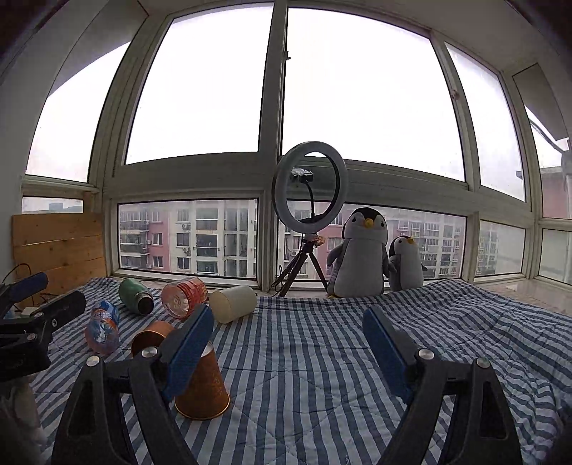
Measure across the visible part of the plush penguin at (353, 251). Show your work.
Actual size: about 18.7 cm
Edges: (328, 252), (386, 251)
Size in pixels = sqrt((386 - 328)^2 + (252 - 251)^2) = 58 px
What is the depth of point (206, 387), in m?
0.187
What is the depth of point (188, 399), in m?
0.181
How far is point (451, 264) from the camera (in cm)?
79.6
